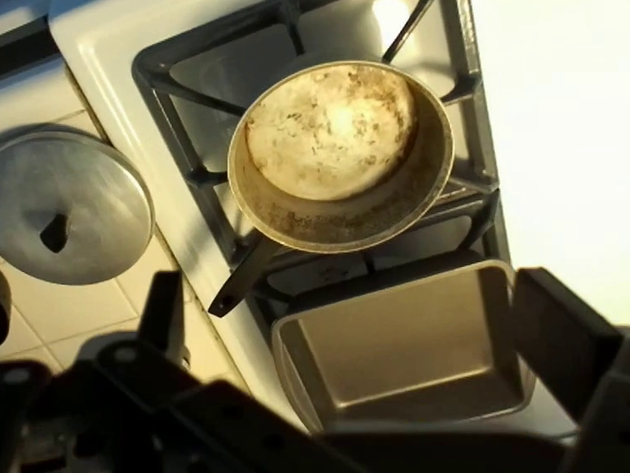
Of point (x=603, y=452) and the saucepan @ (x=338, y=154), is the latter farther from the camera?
yes

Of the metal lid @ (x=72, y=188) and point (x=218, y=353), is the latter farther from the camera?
yes

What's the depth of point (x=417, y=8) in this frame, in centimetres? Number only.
45.3

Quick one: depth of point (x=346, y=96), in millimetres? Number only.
476

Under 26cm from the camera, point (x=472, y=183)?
no

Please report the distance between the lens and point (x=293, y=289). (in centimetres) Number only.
61.9

